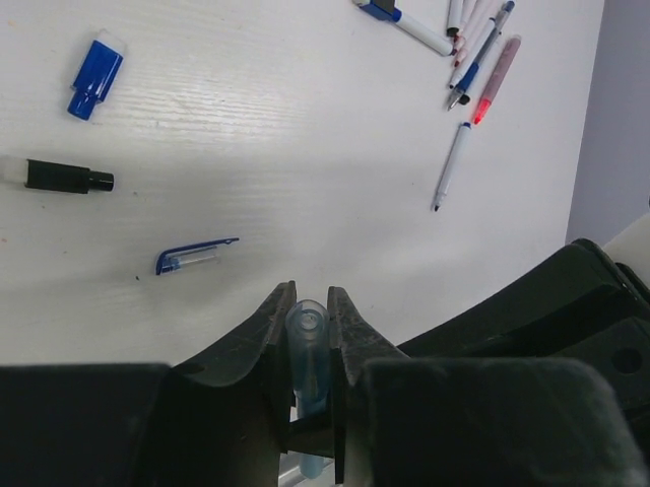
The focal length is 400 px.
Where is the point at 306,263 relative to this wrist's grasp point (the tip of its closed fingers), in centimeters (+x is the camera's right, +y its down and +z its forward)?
(-0.9, -0.6, 13.1)

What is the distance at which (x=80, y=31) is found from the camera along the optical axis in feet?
0.57

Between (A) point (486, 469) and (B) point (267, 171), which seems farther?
(B) point (267, 171)

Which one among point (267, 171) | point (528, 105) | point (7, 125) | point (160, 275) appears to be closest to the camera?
point (7, 125)

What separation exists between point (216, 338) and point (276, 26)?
19.1 cm

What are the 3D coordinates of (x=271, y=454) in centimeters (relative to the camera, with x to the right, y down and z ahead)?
(-1.2, 4.4, 8.5)

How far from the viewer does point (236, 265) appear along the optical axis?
24.6cm

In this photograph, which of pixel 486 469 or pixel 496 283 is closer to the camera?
pixel 486 469

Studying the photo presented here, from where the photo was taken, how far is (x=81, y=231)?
189 mm

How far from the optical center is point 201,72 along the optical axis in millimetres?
210

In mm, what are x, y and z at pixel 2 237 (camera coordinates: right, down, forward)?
(-141, -5, 170)

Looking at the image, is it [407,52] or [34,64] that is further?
[407,52]

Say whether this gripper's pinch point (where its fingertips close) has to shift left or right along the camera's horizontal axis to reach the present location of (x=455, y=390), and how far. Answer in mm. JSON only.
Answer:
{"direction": "right", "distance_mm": 16}

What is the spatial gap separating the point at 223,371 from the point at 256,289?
190 millimetres

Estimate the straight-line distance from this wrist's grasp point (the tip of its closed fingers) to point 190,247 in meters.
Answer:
0.10

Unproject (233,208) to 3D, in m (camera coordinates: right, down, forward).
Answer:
(-0.056, -0.024, 0.237)

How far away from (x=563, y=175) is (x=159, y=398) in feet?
2.03

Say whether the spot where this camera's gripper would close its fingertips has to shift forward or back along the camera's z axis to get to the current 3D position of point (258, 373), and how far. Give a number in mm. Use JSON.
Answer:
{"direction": "back", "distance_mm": 77}

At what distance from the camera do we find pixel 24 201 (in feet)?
0.56

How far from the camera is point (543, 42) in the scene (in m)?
0.43

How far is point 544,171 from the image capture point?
0.50 metres

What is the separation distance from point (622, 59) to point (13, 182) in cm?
72.4

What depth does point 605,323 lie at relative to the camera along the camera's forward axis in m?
0.12

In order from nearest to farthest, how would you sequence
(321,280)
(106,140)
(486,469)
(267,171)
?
(486,469)
(106,140)
(267,171)
(321,280)

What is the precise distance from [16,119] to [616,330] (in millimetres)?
234

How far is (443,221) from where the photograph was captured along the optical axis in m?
0.38

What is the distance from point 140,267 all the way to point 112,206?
0.04 m
